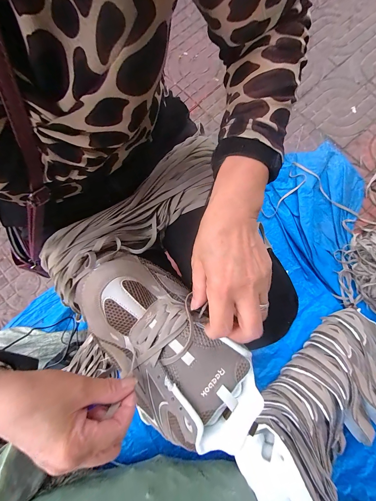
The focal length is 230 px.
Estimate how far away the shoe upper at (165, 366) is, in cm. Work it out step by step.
Edges: (87, 274), (246, 437)
Physical size ≈ 27.4 cm
Size in pixels = √((246 - 87)² + (437 - 274)²) = 228 px
Depth = focal length · physical size / size in pixels = 230 · 27.4 / 228 = 27.6 cm
